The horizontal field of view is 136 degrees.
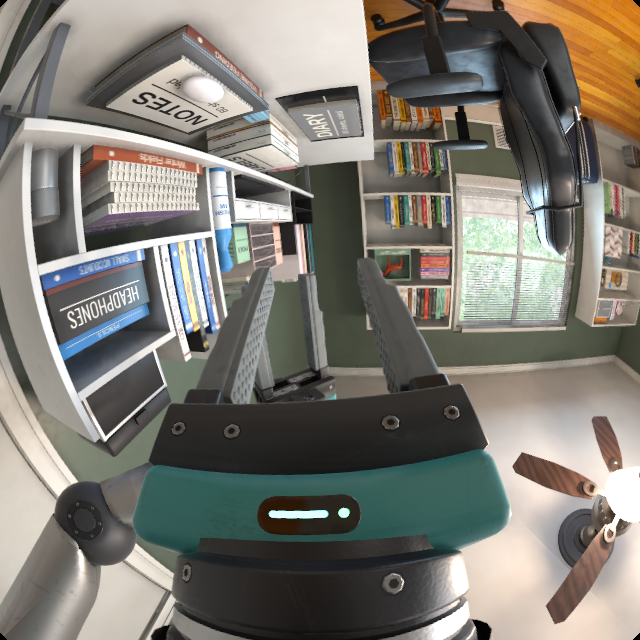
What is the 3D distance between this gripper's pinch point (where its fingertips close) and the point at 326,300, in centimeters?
209.8

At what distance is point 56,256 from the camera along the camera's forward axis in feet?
0.80

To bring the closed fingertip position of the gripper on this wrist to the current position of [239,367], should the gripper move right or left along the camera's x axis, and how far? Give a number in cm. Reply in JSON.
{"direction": "left", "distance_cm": 2.6}

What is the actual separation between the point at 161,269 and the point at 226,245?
0.21m

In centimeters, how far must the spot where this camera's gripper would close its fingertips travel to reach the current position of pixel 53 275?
31.1

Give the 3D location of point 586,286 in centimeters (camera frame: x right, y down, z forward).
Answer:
(240.3, -30.2, 156.9)

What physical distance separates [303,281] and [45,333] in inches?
11.78

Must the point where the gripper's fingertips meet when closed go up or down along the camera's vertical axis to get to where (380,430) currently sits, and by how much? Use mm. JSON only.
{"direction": "down", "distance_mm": 53}

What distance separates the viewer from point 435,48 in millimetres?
391

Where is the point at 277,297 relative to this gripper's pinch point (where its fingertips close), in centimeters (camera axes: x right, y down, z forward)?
(-25.6, -10.9, 145.9)

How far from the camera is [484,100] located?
70.0 centimetres

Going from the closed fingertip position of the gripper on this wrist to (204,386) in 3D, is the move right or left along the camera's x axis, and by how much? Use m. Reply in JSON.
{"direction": "left", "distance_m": 0.036}

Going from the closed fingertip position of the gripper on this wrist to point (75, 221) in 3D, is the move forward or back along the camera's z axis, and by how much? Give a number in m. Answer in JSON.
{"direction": "forward", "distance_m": 0.051}

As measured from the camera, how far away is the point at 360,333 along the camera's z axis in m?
2.30

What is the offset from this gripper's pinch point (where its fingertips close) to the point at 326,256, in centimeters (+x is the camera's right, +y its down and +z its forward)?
(5.5, -48.3, 196.4)

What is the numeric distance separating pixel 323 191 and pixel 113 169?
1.90m

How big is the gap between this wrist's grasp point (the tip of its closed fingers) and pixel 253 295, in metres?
0.05

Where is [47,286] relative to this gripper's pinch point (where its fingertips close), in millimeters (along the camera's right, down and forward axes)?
(-310, -10, 29)

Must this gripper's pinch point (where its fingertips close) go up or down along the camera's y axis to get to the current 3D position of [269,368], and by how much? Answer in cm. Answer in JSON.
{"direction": "down", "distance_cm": 7.4}

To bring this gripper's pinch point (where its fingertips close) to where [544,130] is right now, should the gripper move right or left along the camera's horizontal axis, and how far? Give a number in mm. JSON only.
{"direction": "right", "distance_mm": 566}
